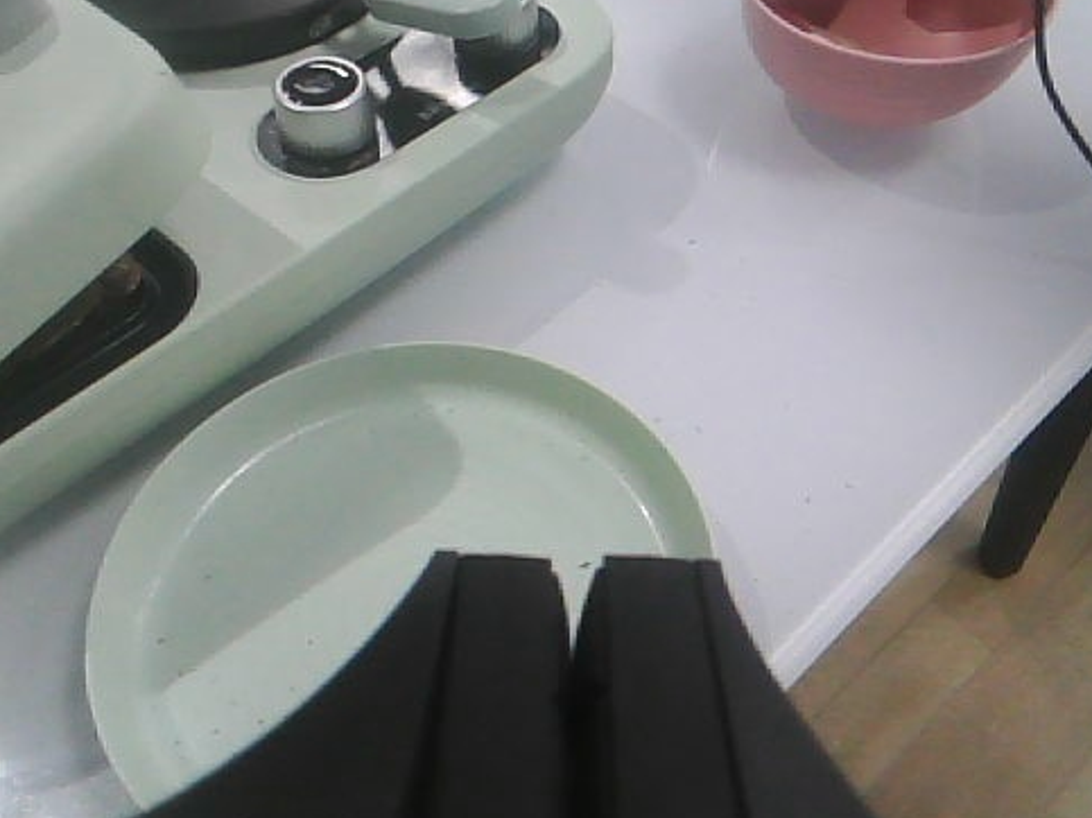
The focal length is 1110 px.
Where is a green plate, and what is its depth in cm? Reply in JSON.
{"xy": [371, 502], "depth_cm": 36.7}
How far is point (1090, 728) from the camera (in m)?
1.205
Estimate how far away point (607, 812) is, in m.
0.076
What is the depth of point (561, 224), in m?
0.459
